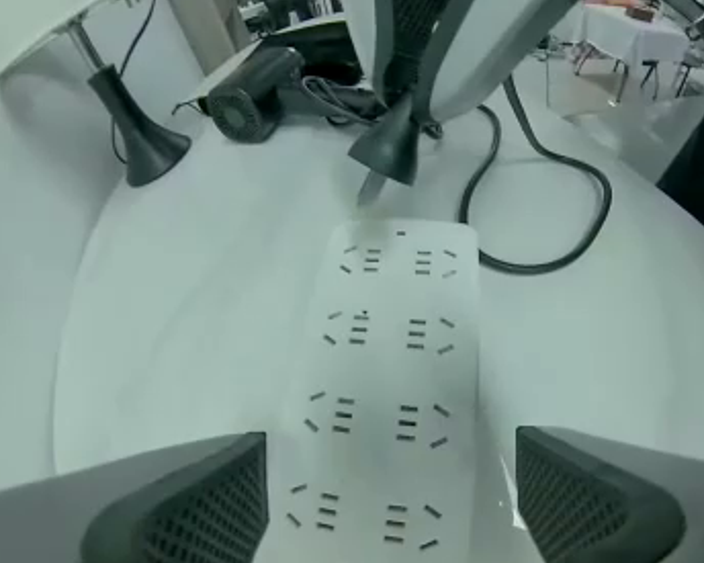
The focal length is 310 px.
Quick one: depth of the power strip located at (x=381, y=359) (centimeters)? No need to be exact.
About 14 cm.
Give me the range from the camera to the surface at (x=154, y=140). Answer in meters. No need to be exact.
About 0.33 m.
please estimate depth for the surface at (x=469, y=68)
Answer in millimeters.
About 79 mm.
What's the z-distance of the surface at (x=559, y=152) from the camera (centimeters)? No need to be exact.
About 23 cm.
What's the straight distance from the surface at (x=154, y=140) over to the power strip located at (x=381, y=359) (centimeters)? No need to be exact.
About 38 cm.
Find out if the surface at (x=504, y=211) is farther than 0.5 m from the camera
No.
